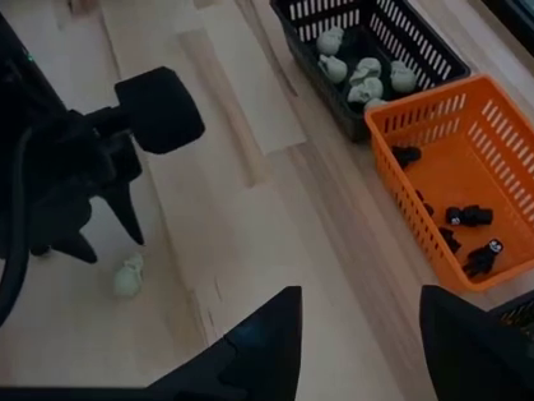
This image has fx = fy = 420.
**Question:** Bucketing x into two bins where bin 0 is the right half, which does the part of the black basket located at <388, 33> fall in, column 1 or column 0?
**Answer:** Column 0

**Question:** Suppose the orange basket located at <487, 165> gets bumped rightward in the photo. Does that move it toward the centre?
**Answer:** No

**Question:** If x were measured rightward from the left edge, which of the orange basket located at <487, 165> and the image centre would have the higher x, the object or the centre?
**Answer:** The object

